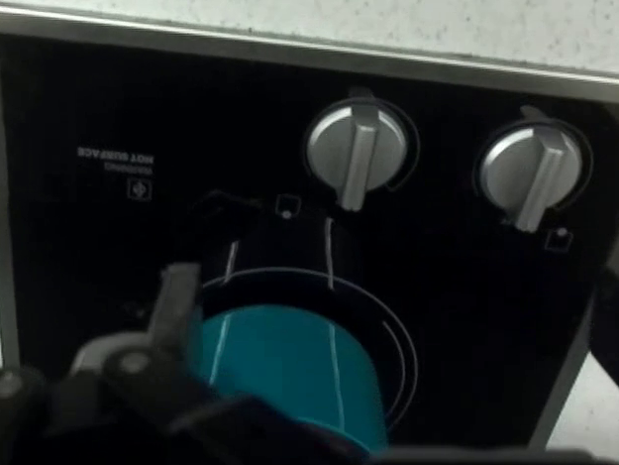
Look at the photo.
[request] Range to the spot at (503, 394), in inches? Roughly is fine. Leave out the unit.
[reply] 16
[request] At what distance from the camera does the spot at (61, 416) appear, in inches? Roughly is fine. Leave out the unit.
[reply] 4
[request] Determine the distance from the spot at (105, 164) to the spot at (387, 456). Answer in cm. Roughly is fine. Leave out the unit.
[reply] 25
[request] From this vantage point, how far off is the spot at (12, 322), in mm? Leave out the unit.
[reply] 372
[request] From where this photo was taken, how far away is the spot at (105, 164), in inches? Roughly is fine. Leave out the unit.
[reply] 13
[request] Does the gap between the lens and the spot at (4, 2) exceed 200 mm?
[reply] yes
